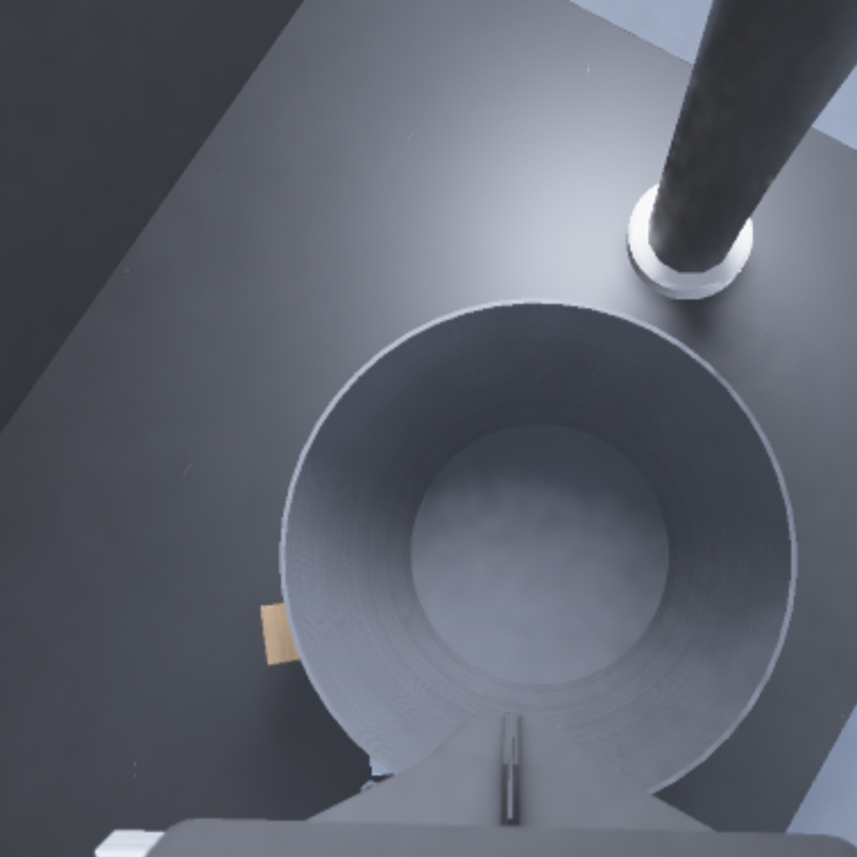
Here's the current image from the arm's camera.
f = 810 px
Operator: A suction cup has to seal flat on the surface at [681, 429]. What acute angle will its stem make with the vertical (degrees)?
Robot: 81
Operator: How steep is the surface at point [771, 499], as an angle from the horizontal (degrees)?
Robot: 89
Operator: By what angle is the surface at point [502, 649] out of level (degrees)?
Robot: 0
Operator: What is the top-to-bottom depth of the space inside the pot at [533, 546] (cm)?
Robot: 19.0
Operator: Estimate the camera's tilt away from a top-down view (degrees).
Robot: 13
